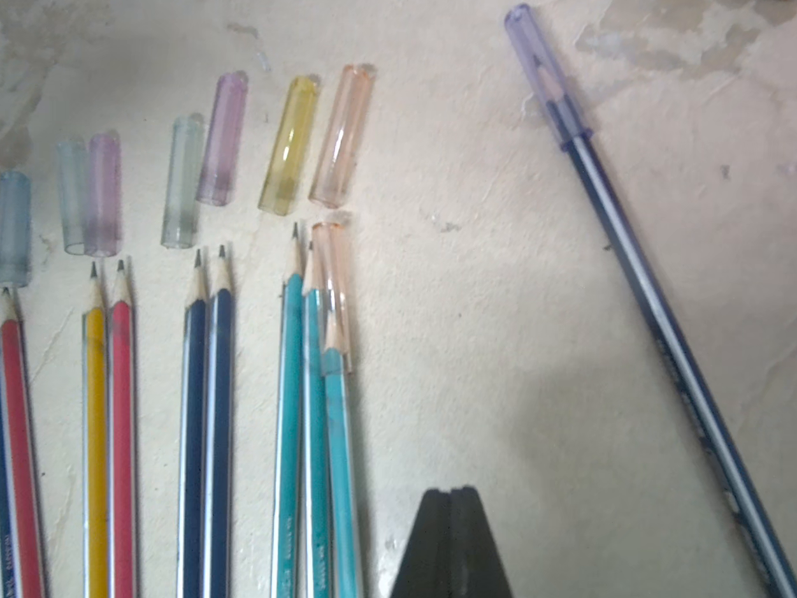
What forward distance along the gripper's pointing direction separates the fingertips from the teal pencil at (293, 283)?
A: 5 cm
B: 7 cm
C: 3 cm
B: 7 cm
Looking at the image, how far left or right of the fingertips is the teal pencil at (293, 283)?
A: 6 cm right
B: 6 cm left
B: 6 cm left
To aim the TCP right at the teal pencil at (293, 283), is that up or down in the image?
A: up
B: down
A: up
